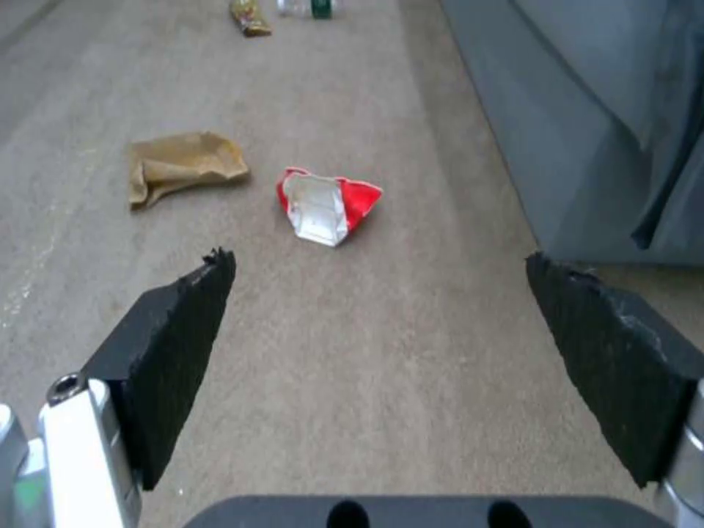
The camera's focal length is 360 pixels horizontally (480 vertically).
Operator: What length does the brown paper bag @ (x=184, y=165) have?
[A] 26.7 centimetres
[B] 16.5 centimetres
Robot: [B]
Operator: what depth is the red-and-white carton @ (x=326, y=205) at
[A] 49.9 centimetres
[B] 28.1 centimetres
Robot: [A]
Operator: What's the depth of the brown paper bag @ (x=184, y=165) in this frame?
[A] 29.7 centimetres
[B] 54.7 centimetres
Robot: [B]
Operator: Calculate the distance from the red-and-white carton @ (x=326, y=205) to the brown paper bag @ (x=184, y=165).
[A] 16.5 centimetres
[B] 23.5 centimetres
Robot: [B]
